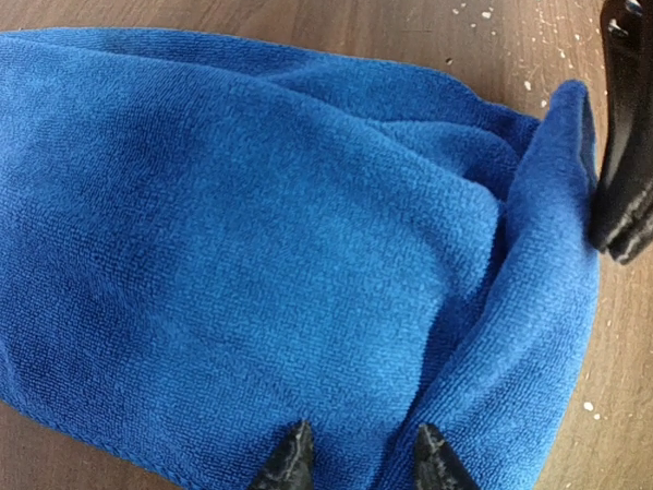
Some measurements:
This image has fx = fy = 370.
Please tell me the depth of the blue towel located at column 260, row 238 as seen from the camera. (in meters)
0.092
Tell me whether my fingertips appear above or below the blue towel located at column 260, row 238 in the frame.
below
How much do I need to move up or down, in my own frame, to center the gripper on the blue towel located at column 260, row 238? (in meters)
up 0.052
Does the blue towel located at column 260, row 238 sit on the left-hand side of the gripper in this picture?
yes
